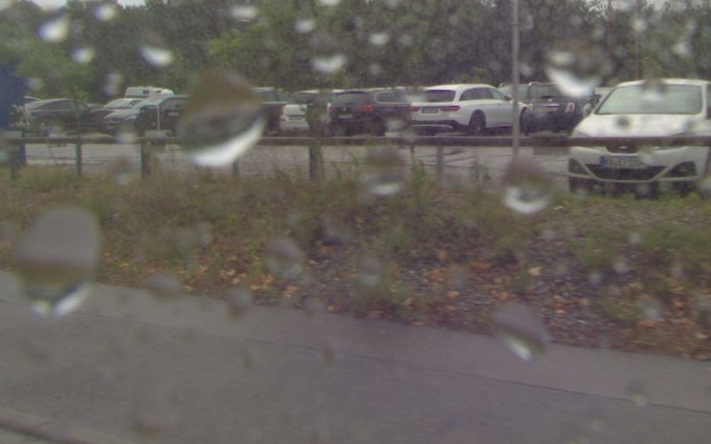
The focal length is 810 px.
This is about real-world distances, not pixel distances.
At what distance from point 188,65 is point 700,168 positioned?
5996cm

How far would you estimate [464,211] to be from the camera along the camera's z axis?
273 inches

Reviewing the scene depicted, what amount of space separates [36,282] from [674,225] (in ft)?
16.9

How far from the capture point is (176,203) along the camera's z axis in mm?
8738

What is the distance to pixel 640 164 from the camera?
28.3ft

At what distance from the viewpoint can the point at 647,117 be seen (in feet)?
29.6

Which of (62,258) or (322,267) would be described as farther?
(62,258)

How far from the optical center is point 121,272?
7.15 meters

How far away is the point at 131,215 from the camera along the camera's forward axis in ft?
28.4

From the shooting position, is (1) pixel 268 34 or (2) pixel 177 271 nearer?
(2) pixel 177 271

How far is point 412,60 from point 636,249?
3.81 metres

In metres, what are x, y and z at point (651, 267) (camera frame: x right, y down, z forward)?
(2.03, 0.31, 5.44)

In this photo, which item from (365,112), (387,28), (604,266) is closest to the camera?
(604,266)

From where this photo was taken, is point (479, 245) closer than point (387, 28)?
Yes

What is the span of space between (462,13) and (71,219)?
15.0 ft

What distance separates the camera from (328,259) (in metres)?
6.95

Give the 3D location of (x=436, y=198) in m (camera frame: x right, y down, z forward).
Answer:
(0.76, -0.21, 7.55)

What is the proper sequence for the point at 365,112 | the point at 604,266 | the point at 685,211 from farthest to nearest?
the point at 365,112
the point at 685,211
the point at 604,266

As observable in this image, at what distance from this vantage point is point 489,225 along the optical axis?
6608 mm

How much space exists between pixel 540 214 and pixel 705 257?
1.64m

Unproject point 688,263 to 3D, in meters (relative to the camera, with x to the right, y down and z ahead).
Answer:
(2.27, 0.29, 5.38)

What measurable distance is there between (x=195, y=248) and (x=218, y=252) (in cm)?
27

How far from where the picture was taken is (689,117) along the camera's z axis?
29.3 feet
